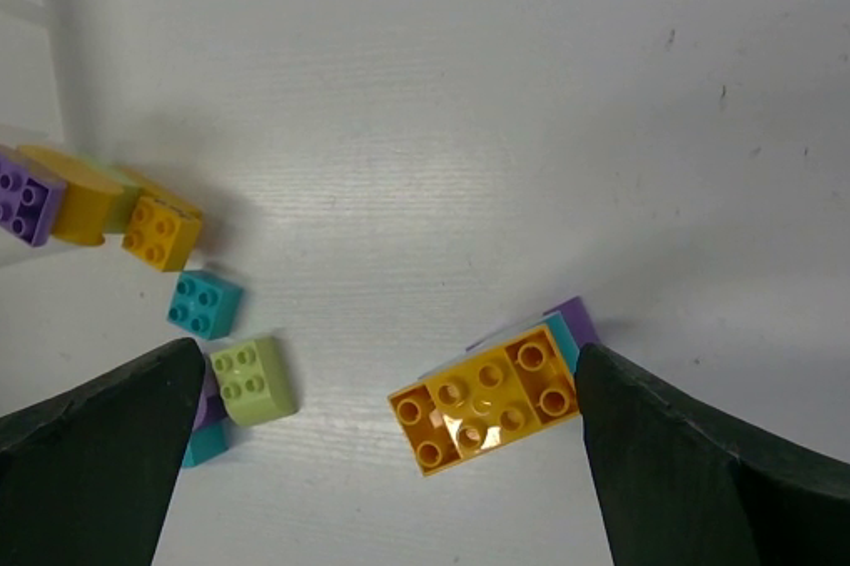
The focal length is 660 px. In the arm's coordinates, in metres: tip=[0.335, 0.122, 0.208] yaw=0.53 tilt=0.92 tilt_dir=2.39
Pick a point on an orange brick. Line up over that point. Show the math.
Orange brick: at (483, 399)
Going straight down, the gripper lands at: (535, 309)
Offset right in the image ≈ 0.003 m
Offset up in the image ≈ -0.024 m
Image right, in the arm's axes = (cos(yaw), sin(yaw)) = (cos(0.53), sin(0.53)) = (0.863, 0.506)
Image up, in the arm's axes = (-sin(yaw), cos(yaw)) = (-0.506, 0.863)
Move = offset right × image right + offset up × image up = 0.003 × (0.863, 0.506) + (-0.024) × (-0.506, 0.863) = (0.015, -0.019) m
New position = tip + move = (0.335, 0.122) + (0.015, -0.019) = (0.350, 0.103) m
Distance to move = √(0.015² + (-0.019)²) = 0.024 m
Lined up to begin with (within 0.02 m)? 0.024 ≥ 0.02, so no
